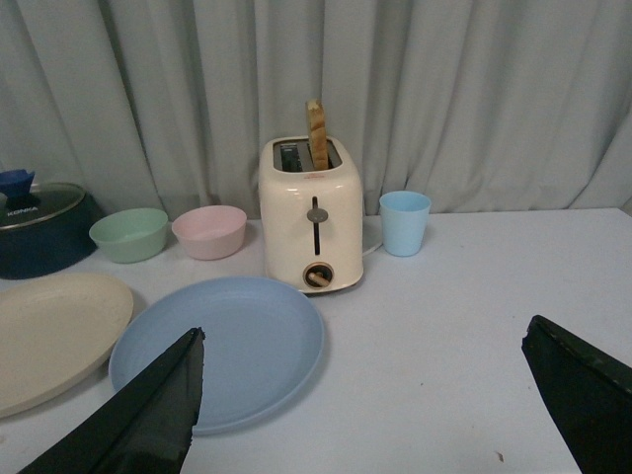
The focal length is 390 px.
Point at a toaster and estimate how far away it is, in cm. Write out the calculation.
Position in the image: (312, 211)
Endpoints: (262, 217), (363, 211)
Apparent size = sqrt((363 - 262)^2 + (217 - 211)^2) = 101 px
True size ≈ 12.6 cm
Depth = focal length * true size / apparent size = 390 * 12.6 / 101 = 48.7 cm
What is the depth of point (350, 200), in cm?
47.5
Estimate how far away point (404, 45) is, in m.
0.565
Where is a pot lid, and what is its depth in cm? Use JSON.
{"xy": [49, 199], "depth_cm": 61.1}
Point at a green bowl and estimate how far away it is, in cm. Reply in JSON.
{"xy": [125, 227], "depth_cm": 66.9}
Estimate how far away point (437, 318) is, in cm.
49.3
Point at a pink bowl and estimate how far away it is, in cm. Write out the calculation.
Position in the image: (192, 227)
Endpoints: (174, 232), (244, 232)
Apparent size = 244 - 174 = 70 px
True size ≈ 11.5 cm
Depth = focal length * true size / apparent size = 390 * 11.5 / 70 = 64.1 cm
